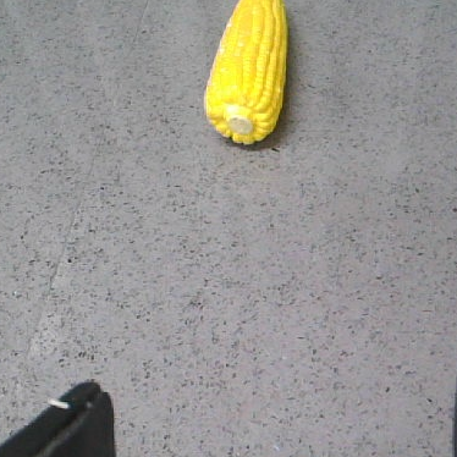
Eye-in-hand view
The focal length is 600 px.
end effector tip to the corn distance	11.9 inches
